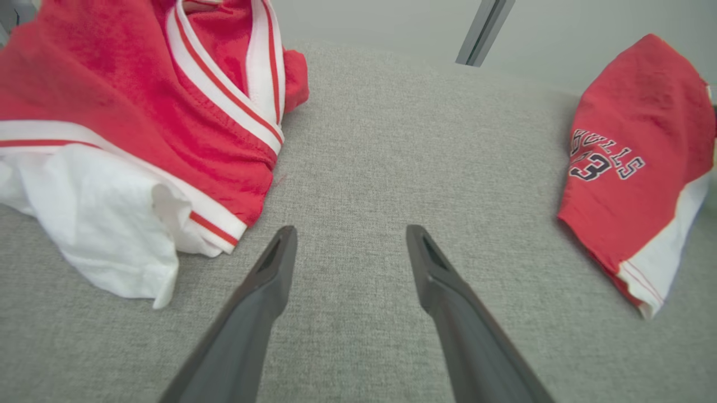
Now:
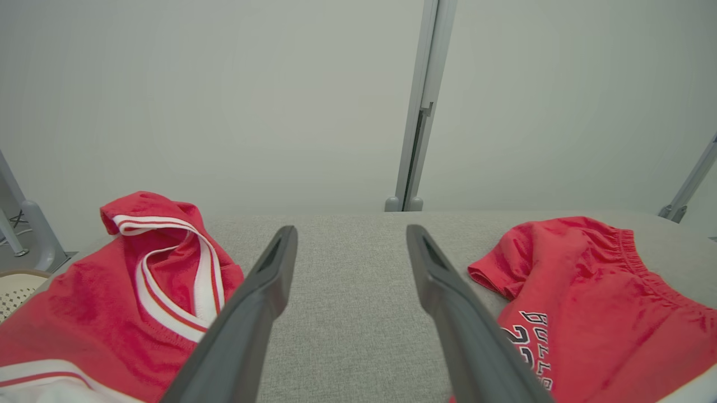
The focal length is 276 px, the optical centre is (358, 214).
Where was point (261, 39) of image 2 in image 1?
out of view
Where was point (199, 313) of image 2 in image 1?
[253, 97]
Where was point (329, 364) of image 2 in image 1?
[410, 196]
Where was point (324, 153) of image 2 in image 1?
out of view
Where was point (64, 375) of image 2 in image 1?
[76, 140]
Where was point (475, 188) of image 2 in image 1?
[551, 73]
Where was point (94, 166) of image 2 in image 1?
out of view
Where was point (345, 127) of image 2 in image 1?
out of view
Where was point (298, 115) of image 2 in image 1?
out of view
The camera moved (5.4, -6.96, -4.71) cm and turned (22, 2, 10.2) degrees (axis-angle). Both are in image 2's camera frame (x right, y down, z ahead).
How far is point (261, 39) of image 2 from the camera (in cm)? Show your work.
Same point in image 1: out of view, so can't triangulate
Estimated depth ≈ 55.8 cm
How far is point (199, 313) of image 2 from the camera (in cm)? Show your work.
Same point in image 1: (253, 97)
Lens distortion: small
Corrected for the turn = (253, 97) rotated by (-22, -2, -10.2) degrees = (240, 228)
Shift in y = 228 − 313 = -85 px
Pixels from centre = 228 − 214 = 14 px
Depth = (focal length × move down − pixels from centre × move ahead) ÷ shift = (276 × (-6.96) − 14 × (-4.71)) ÷ (-85) = (-1920.96 − (-65.94)) ÷ (-85) = -1855.02 ÷ (-85) = 21.8 cm
